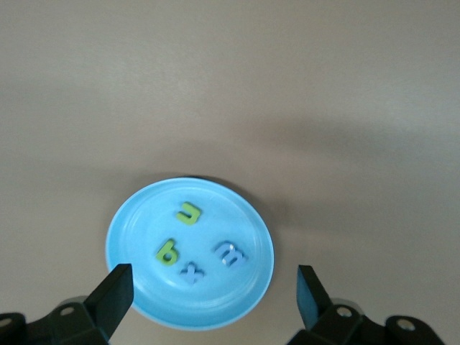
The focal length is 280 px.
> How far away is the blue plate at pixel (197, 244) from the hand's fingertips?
Around 7 inches to the blue plate at pixel (197, 244).
